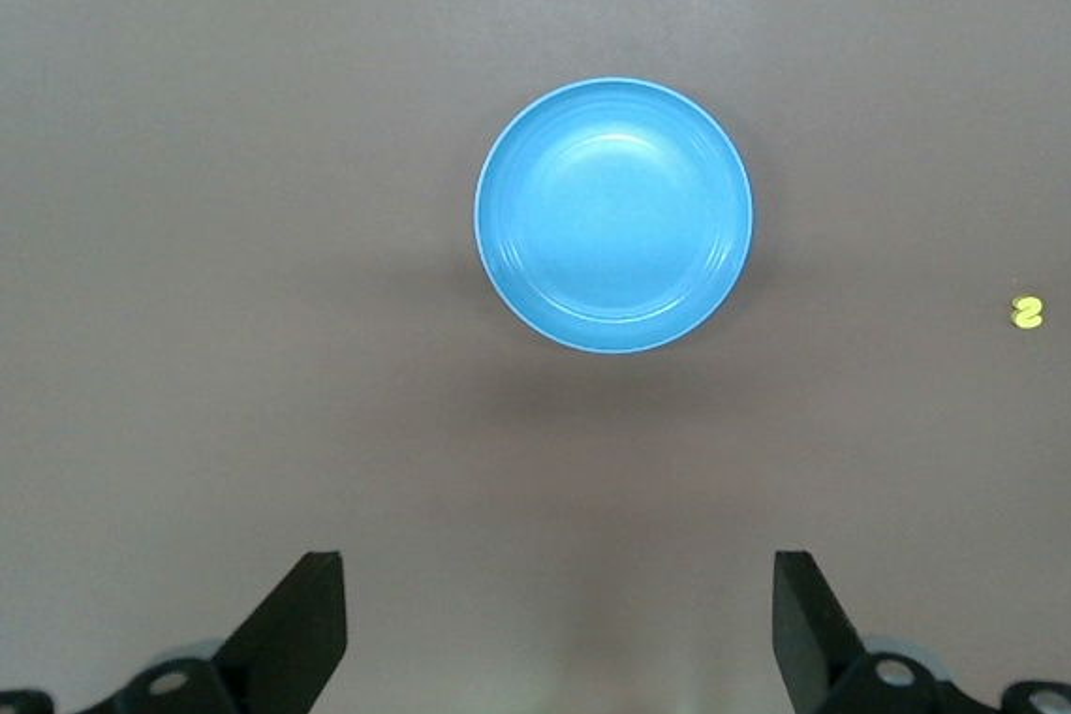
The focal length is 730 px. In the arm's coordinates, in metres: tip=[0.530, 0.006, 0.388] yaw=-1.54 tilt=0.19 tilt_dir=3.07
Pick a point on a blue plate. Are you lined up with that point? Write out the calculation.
Blue plate: at (615, 239)
Spot straight below the gripper: (602, 234)
Gap right in the picture ≈ 0.010 m
Gap up in the picture ≈ -0.004 m
Picture right, in the arm's axes = (cos(yaw), sin(yaw)) = (cos(-1.54), sin(-1.54)) = (0.031, -1.000)
Picture up, in the arm's axes = (-sin(yaw), cos(yaw)) = (1.000, 0.031)
Move = gap right · picture right + gap up · picture up = 0.010 · (0.031, -1.000) + (-0.004) · (1.000, 0.031) = (-0.004, -0.010) m
New position = tip + move = (0.530, 0.006) + (-0.004, -0.010) = (0.526, -0.004) m
Length of the move = √((-0.004)² + (-0.010)²) = 0.011 m
Lined up (within 0.02 m)? 0.011 < 0.02, so yes
